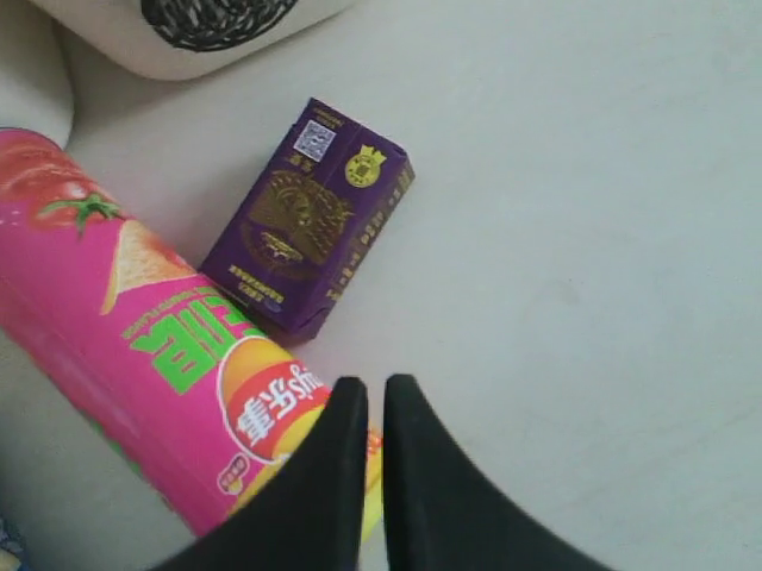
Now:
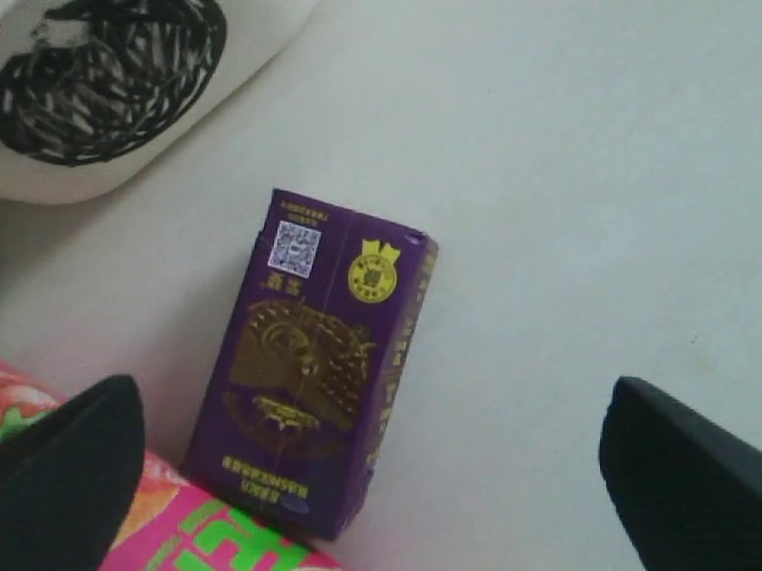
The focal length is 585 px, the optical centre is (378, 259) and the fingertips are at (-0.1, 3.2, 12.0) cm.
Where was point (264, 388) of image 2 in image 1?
[270, 227]
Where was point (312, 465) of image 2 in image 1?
[290, 283]
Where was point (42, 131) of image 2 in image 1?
[167, 12]
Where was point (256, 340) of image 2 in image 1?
[273, 195]
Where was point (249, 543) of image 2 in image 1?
[235, 314]
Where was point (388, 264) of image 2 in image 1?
[375, 164]
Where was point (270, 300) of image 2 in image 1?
[289, 171]
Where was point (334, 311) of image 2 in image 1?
[330, 187]
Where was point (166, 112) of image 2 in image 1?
[248, 29]
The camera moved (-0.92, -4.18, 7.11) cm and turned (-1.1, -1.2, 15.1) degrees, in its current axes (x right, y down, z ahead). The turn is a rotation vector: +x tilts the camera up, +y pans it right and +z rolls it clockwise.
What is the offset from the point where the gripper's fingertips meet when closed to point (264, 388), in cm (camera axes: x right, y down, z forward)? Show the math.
In image 1: (270, 227)
Lens distortion: small
Corrected for the turn = (270, 227) rotated by (1.1, 1.2, -15.1) degrees = (276, 244)
Parallax in y = 244 - 388 = -144 px
Pixels from centre = 244 - 259 = -15 px
Depth = (focal length * move down - pixels from centre * move ahead) / parallax = (585 * (-4.18) - (-15) * 7.11) / (-144) = (-2445.3 - (-106.65)) / (-144) = -2338.65 / (-144) = 16.2 cm
Right of the camera = (x - centre x) * depth / focal length = (264 - 378) * 16.2 / 585 = -3.2 cm
Down from the camera = (y - centre y) * depth / focal length = (388 - 259) * 16.2 / 585 = 3.6 cm
Offset = (right, down, depth) - fingertips = (-3.2, 3.6, 16.2) - (-0.1, 3.2, 12.0) = (-3.1, 0.4, 4.2) cm
If I closed now, would that point be between the fingertips? no
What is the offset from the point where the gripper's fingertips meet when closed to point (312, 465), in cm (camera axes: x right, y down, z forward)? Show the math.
In image 1: (290, 283)
Lens distortion: small
Corrected for the turn = (290, 283) rotated by (1.1, 1.2, -15.1) degrees = (310, 292)
Parallax in y = 292 - 465 = -173 px
Pixels from centre = 292 - 259 = 33 px
Depth = (focal length * move down - pixels from centre * move ahead) / parallax = (585 * (-4.18) - 33 * 7.11) / (-173) = (-2445.3 - 234.63) / (-173) = -2679.93 / (-173) = 15.5 cm
Right of the camera = (x - centre x) * depth / focal length = (312 - 378) * 15.5 / 585 = -1.7 cm
Down from the camera = (y - centre y) * depth / focal length = (465 - 259) * 15.5 / 585 = 5.5 cm
Offset = (right, down, depth) - fingertips = (-1.7, 5.5, 15.5) - (-0.1, 3.2, 12.0) = (-1.6, 2.3, 3.5) cm
If I closed now, would that point be between the fingertips? no
